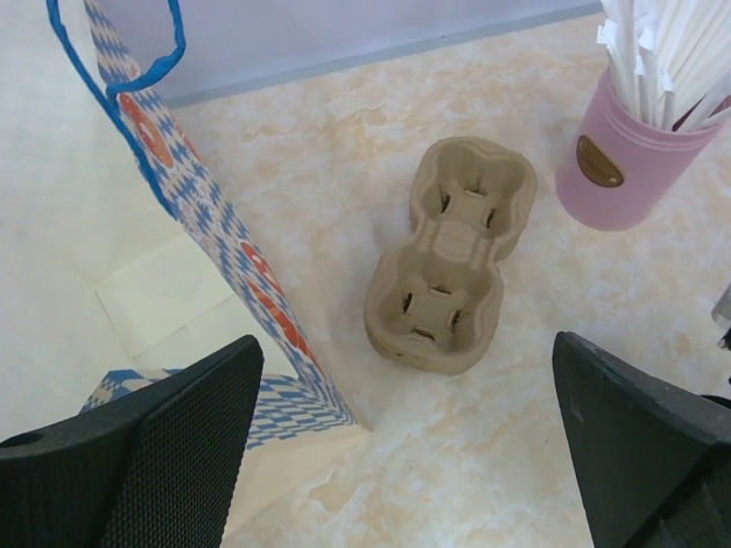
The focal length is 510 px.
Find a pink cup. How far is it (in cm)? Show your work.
Location: (630, 157)
Edges: (576, 138), (672, 184)
Apparent size = √((672 − 576)² + (184 − 138)²) = 106 px
True size ≈ 9.4 cm
Distance from the camera = focal length × true size ÷ apparent size = 510 × 9.4 ÷ 106 = 45.2 cm
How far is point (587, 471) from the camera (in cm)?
12.2
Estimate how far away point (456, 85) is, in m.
0.601
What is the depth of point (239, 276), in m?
0.259
